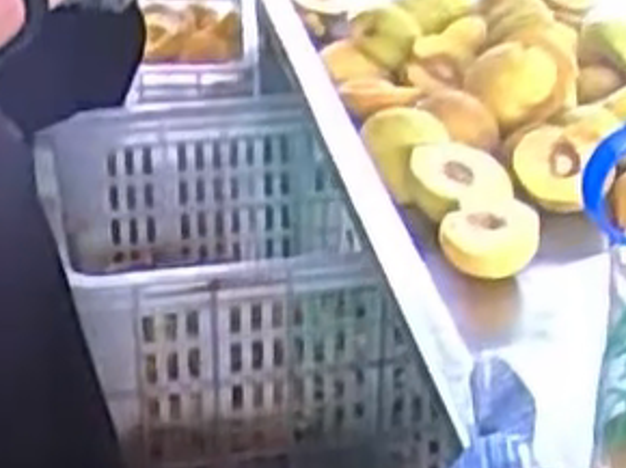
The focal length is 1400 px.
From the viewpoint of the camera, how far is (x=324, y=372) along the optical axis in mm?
1162

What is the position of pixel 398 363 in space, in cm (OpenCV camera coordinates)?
(7.1, 10.8, 116.2)

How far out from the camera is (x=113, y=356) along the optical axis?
1.125 metres

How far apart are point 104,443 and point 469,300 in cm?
43.6

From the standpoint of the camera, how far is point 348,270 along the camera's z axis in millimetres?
1116

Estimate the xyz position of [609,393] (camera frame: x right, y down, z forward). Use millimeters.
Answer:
(110, 59, 514)

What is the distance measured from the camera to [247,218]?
1.453 m

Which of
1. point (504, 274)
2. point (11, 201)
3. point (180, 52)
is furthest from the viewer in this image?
point (180, 52)

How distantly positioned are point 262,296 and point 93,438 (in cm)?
17.9

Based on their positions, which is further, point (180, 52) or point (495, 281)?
point (180, 52)

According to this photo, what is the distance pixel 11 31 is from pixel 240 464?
1.368ft

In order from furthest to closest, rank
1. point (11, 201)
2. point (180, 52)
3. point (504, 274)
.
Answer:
point (180, 52) > point (11, 201) > point (504, 274)

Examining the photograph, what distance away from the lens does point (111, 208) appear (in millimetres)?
1412

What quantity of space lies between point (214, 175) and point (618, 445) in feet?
3.016

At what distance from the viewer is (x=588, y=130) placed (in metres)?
0.898

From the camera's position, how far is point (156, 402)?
3.776 feet

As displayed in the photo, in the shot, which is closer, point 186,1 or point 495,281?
point 495,281

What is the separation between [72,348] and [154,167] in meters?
0.351

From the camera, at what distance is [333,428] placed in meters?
1.182

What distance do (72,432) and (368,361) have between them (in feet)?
0.808

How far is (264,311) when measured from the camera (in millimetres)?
1128

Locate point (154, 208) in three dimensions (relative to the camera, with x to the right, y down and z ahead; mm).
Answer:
(-159, -26, 1422)
